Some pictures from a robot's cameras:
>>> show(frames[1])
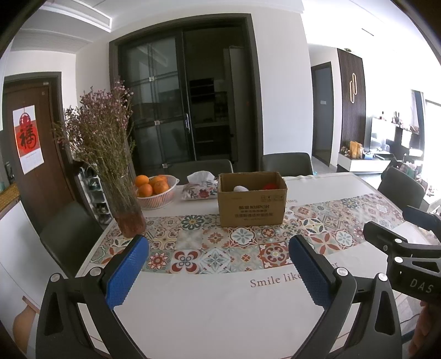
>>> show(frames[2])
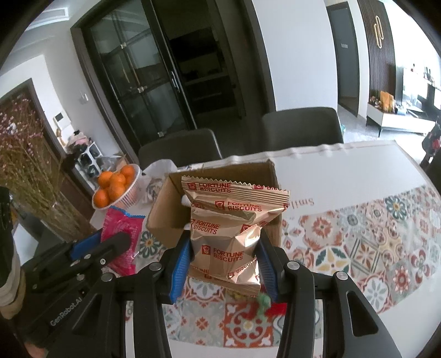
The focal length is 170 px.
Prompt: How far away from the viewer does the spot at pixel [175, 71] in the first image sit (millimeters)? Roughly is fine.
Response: 1414

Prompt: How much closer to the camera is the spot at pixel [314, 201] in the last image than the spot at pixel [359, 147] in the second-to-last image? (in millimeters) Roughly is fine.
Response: 1631

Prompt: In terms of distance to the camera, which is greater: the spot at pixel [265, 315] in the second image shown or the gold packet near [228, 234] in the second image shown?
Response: spot at pixel [265, 315] in the second image shown

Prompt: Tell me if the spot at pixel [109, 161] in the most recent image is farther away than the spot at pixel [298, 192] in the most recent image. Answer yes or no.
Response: Yes

